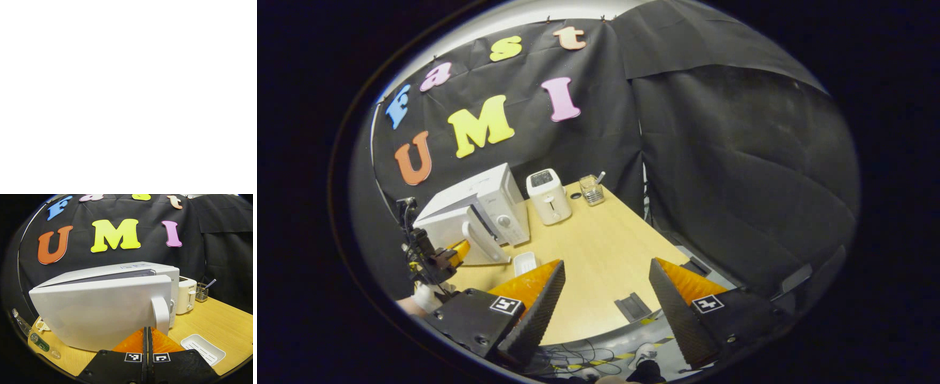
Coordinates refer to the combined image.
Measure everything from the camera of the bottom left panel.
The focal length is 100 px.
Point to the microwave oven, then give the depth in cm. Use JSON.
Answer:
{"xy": [138, 272], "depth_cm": 21.1}

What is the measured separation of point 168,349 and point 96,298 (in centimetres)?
11.9

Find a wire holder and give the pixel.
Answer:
[202, 292]

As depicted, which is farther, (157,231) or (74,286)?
(157,231)

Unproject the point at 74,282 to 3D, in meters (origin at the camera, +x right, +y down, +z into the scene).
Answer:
(-0.112, -0.014, 0.186)

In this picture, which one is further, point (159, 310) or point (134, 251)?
point (134, 251)

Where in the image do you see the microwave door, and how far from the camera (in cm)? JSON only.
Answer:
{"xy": [99, 311], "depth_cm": 14.7}

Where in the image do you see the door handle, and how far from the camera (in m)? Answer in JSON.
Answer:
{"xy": [160, 313], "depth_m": 0.124}

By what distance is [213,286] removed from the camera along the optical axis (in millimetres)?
621

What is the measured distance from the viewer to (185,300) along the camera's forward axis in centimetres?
31.4

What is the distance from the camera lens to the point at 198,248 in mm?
616

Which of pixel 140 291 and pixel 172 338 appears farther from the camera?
pixel 172 338

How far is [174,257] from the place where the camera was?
670mm

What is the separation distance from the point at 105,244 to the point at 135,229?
246 mm

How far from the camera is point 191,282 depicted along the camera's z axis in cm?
30.3

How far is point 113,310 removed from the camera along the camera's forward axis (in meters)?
0.147

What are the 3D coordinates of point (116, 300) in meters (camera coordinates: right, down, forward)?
(-0.016, 0.019, 0.142)

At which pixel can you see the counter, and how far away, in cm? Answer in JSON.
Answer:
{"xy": [223, 317], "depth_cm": 23.6}

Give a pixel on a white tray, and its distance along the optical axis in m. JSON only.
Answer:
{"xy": [203, 348], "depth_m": 0.154}

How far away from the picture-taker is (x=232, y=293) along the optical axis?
1.711ft

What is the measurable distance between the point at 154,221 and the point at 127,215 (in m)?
0.229

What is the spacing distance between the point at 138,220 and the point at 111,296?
72.5 centimetres

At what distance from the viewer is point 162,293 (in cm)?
14.2
